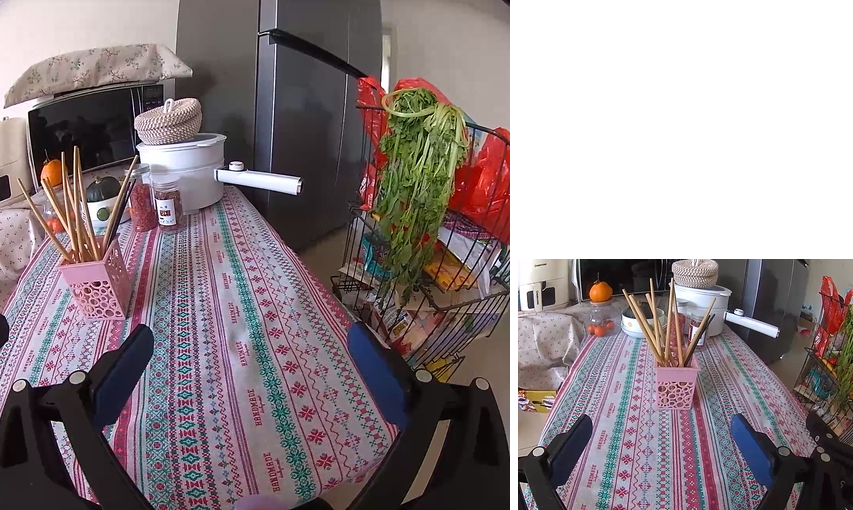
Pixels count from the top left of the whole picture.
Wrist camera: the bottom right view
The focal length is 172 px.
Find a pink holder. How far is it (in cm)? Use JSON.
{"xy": [676, 385], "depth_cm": 29.8}
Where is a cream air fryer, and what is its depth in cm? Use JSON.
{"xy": [543, 279], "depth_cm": 48.8}
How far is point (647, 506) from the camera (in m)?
0.175
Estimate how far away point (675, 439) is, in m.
0.276
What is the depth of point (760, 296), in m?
0.604
